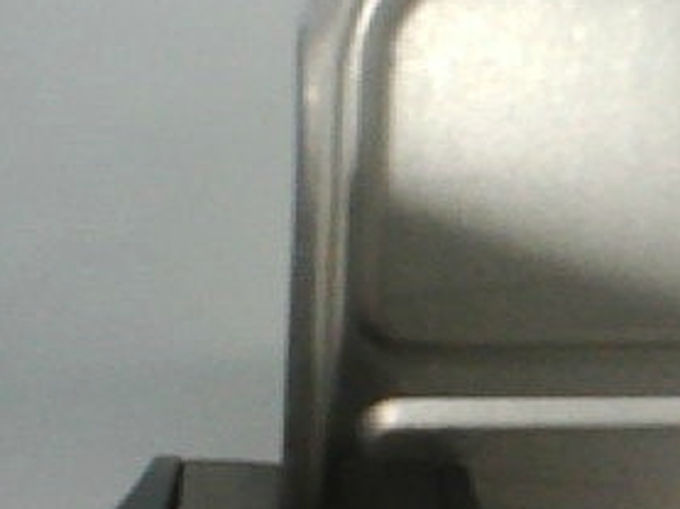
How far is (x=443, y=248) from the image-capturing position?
136 mm

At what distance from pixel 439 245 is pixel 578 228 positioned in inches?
0.70

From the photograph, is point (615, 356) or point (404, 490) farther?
point (615, 356)

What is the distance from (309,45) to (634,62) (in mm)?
38

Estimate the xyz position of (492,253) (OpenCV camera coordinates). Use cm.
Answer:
(1.7, 0.0, 14.0)

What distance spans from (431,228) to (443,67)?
2.1cm

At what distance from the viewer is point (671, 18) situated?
0.130 meters

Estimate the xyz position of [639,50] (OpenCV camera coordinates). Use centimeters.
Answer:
(3.2, -2.2, 13.4)

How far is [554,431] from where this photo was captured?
0.445 ft

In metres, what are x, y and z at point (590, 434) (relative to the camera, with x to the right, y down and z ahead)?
(0.028, 0.020, 0.138)

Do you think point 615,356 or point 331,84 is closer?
point 331,84

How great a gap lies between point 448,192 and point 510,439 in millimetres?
28

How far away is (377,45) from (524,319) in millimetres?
41

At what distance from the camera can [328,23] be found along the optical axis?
0.377 ft

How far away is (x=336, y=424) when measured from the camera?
0.374ft

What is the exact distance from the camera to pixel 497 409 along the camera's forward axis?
0.368 ft

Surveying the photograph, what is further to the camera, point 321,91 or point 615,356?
point 615,356

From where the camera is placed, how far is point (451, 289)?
13.7 cm

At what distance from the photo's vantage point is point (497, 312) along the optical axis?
141mm

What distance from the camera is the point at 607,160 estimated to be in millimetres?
140
